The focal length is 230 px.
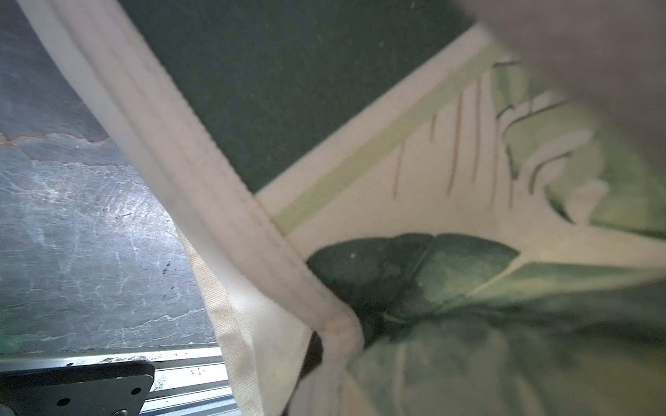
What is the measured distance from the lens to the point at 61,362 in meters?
0.158

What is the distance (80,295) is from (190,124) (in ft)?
0.588

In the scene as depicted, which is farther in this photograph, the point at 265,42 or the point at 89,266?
the point at 89,266

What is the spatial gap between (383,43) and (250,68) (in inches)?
1.29

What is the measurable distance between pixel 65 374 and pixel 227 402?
147mm

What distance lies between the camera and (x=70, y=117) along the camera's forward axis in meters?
0.125

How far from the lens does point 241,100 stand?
56 millimetres

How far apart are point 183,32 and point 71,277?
0.179 meters

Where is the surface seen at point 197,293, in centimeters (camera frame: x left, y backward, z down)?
(11.3, -19.6, 7.2)

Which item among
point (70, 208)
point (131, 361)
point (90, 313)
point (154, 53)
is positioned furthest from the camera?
point (131, 361)

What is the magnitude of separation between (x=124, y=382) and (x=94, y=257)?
0.323ft

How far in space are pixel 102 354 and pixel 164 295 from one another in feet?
0.178

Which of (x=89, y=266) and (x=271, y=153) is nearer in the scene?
(x=271, y=153)

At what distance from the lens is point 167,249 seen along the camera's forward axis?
0.172 m

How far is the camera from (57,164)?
0.128 metres

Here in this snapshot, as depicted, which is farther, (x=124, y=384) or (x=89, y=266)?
(x=124, y=384)

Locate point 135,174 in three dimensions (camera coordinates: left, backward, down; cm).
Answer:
(12.5, -14.8, -1.6)

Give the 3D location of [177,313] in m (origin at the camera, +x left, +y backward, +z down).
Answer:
(0.127, -0.192, 0.086)

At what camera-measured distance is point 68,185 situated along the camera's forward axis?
13.3 centimetres

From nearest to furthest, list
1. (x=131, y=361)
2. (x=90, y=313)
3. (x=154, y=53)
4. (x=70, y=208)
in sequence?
(x=154, y=53) → (x=70, y=208) → (x=90, y=313) → (x=131, y=361)

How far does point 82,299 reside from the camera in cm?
15.4

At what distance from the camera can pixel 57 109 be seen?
122 millimetres

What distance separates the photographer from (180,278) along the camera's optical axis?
0.604ft
